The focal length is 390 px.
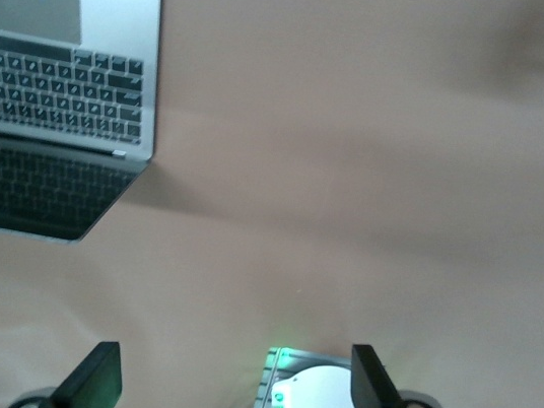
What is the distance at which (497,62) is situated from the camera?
17.61 inches

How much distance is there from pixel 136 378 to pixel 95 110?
0.47 meters

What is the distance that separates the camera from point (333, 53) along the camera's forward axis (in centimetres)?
44.5

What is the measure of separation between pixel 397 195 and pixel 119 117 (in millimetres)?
366

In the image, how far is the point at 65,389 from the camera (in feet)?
0.37

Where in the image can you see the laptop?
[40, 77]

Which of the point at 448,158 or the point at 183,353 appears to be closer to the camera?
the point at 448,158

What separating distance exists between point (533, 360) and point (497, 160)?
1.237 feet

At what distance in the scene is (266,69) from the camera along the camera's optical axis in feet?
1.49

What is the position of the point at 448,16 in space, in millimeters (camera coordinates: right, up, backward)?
(190, 203, -428)

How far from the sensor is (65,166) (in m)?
0.48

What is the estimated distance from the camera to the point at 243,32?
1.433ft

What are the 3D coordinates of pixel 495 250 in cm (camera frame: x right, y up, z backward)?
(31.6, -6.5, -55.5)

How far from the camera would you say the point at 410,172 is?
50.7 centimetres

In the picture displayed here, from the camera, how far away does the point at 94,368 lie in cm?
12.6

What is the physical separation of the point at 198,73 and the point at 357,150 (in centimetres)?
21.4

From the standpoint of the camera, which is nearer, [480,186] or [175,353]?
[480,186]

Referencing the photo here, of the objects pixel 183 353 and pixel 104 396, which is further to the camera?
pixel 183 353
